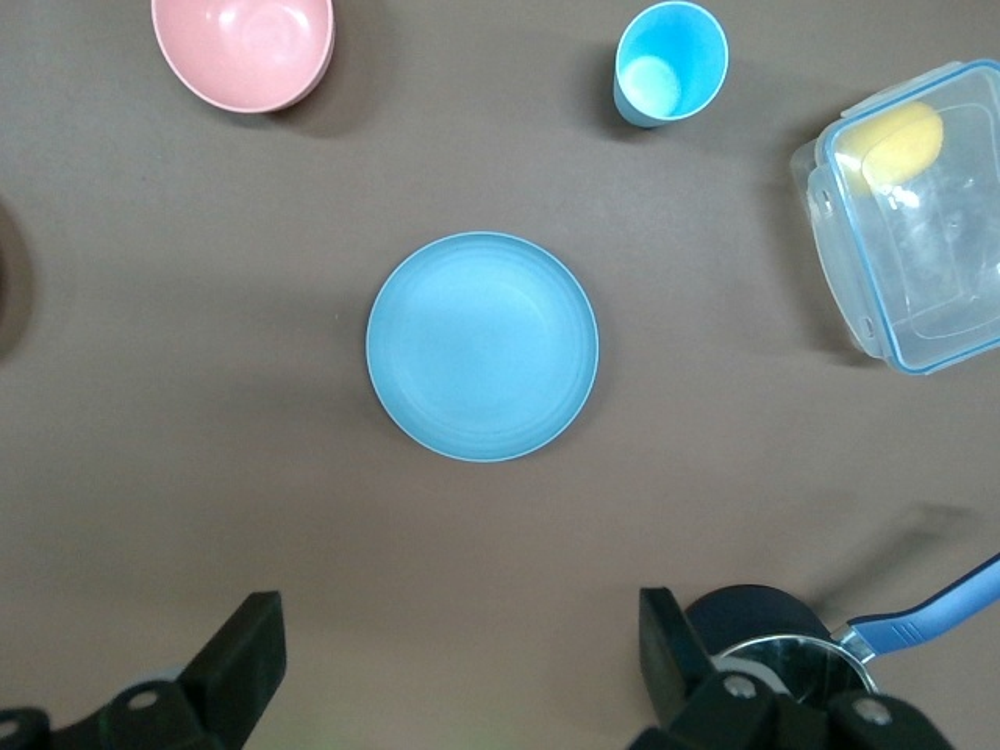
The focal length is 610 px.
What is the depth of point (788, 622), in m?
0.517
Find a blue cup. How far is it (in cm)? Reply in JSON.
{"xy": [672, 61], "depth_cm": 47.6}
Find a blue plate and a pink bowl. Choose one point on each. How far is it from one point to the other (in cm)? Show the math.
Blue plate: pixel (480, 327), depth ≈ 53.1 cm
Pink bowl: pixel (252, 55), depth ≈ 48.4 cm
Gap in the image plane ≈ 28.3 cm
Depth gap = 53.1 - 48.4 = 4.7 cm
Straight-line distance = √(gap in the image plane² + depth gap²) = √(28.3² + 4.7²) = 28.7 cm
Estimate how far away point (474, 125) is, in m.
0.502
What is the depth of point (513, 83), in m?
0.495
